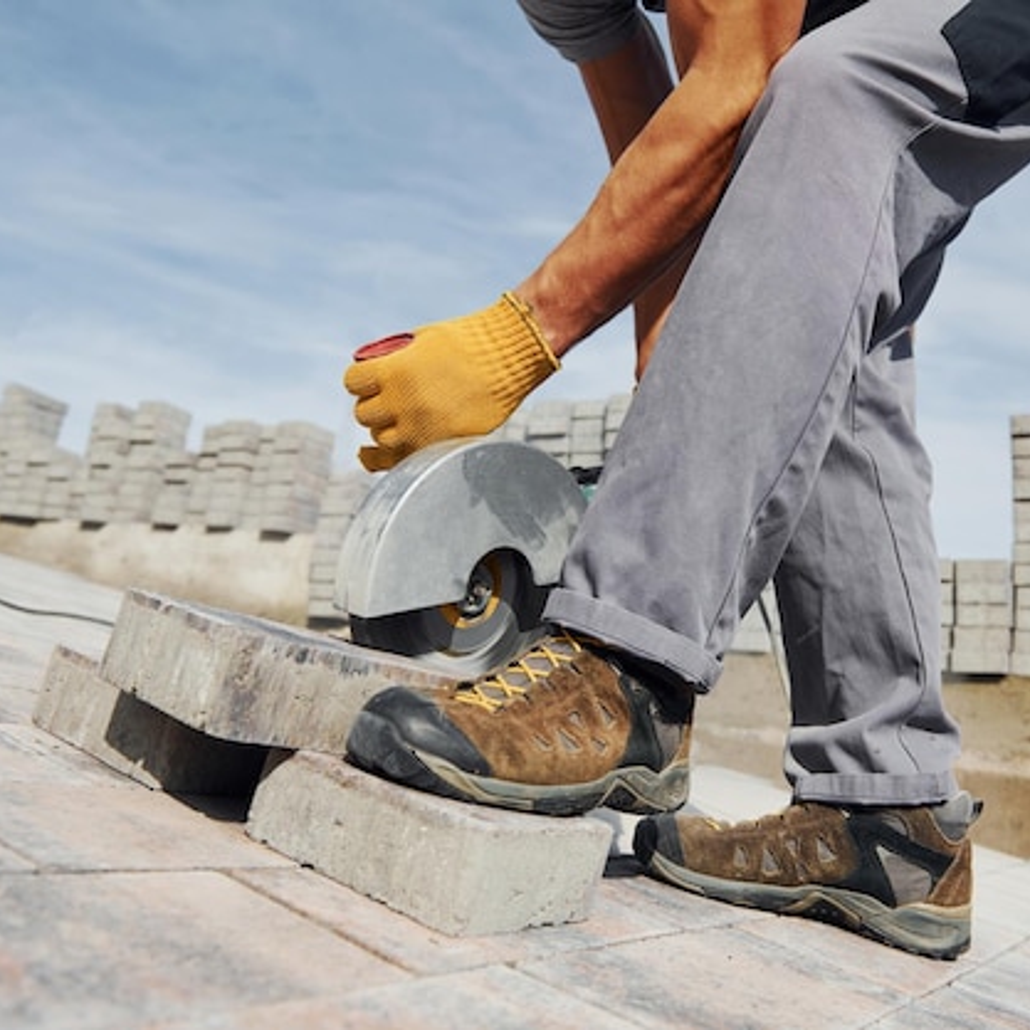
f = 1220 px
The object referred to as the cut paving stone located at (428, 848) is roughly 24.4 cm long.
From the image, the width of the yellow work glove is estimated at 11.0 cm.
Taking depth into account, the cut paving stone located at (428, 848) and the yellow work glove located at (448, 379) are 45.3 cm apart.
